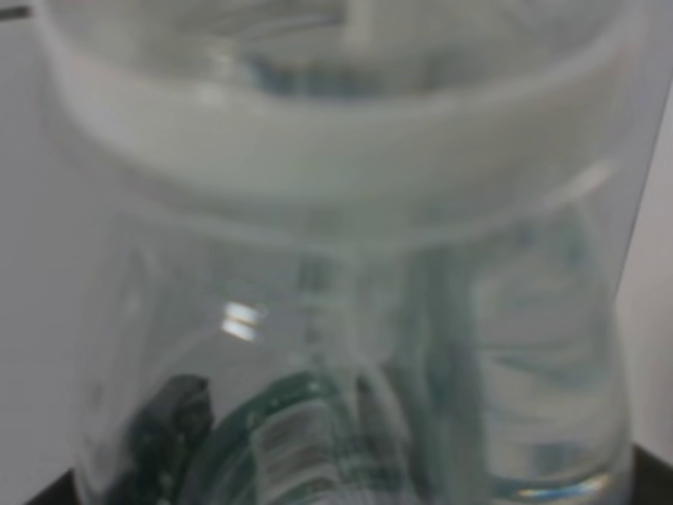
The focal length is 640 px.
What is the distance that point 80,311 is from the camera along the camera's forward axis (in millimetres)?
264

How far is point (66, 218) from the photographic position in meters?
0.256

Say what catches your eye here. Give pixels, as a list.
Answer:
- drink bottle (337,317)

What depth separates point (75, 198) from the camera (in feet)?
0.840
